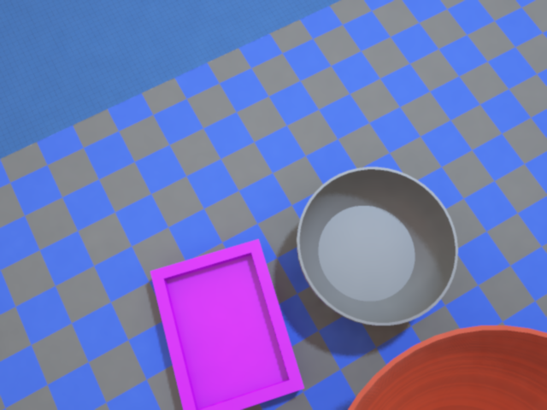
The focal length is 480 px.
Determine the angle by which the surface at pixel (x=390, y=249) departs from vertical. roughly 90°
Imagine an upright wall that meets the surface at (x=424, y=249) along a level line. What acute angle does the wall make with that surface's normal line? roughly 45°
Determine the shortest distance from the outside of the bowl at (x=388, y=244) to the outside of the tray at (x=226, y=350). roughly 0.02 meters
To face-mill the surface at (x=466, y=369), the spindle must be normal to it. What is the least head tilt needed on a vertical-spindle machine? roughly 51°
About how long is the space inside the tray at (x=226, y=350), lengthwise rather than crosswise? roughly 0.07 meters
